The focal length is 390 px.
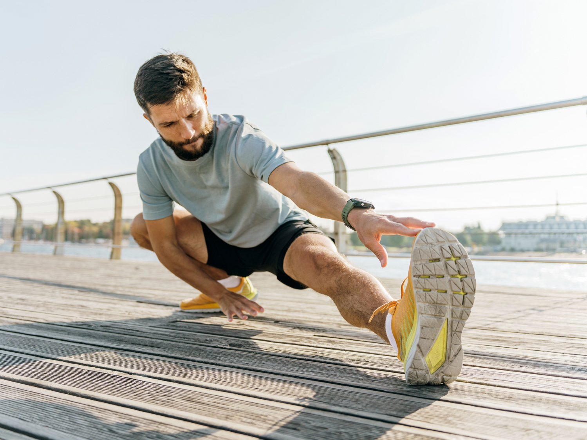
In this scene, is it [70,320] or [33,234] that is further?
[33,234]

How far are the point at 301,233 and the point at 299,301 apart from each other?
770 millimetres

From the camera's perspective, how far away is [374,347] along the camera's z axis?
1.13m

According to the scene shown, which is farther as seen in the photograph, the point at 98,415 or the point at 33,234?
the point at 33,234

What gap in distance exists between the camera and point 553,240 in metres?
2.78

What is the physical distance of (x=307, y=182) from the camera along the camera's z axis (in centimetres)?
108

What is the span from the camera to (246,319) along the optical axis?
4.32 ft

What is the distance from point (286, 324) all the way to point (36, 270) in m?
3.09

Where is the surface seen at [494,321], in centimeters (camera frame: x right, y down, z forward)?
(80, 40, 153)

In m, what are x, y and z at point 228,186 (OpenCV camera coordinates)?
(-0.25, -0.13, 1.50)

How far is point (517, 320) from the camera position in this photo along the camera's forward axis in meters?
1.56

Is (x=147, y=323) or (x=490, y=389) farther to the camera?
(x=147, y=323)

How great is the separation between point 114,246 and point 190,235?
3.47 meters

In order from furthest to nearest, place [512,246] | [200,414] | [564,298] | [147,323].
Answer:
[512,246], [564,298], [147,323], [200,414]

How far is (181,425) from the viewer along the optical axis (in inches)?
24.6

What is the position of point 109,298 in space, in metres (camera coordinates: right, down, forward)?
(-0.98, 0.41, 2.05)

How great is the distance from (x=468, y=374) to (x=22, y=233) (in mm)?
7403

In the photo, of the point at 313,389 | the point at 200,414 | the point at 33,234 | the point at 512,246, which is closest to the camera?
the point at 200,414

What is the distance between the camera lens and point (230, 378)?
2.79 feet

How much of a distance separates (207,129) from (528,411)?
4.13 ft

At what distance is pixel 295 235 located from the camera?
136 cm

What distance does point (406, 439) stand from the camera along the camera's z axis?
581 mm

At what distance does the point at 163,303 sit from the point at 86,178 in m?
3.33
